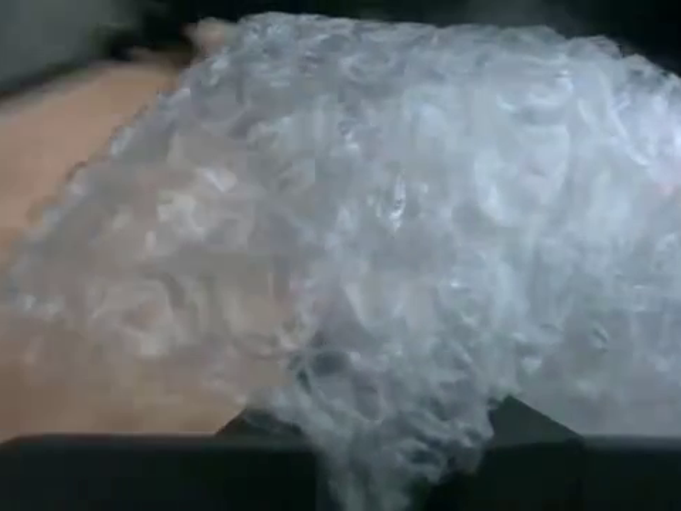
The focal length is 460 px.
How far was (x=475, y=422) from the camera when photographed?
61mm

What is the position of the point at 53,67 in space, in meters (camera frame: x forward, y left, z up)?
(0.540, 0.350, 0.229)

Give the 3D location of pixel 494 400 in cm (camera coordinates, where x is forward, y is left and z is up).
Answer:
(6.8, -2.2, -2.1)

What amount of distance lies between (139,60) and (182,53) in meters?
0.073

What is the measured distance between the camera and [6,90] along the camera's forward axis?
0.487 metres

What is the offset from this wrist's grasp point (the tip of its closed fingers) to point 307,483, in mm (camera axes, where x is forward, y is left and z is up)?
(-75, 8, 2)

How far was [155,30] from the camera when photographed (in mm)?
643

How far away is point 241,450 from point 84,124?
61.6cm

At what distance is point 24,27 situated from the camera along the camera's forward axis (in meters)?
0.536

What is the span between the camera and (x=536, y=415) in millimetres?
64

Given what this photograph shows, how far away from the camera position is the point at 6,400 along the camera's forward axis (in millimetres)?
385

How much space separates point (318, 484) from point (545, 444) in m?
0.021

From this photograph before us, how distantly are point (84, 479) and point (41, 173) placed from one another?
0.553m

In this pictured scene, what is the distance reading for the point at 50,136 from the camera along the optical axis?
50.4cm

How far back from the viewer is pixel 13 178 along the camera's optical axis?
18.04 inches

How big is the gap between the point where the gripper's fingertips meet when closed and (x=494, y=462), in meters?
0.060

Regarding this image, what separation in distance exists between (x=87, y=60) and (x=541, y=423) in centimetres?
68.9

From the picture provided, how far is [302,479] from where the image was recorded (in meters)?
0.035

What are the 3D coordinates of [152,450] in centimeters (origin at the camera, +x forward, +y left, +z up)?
(3.3, 1.4, -1.4)
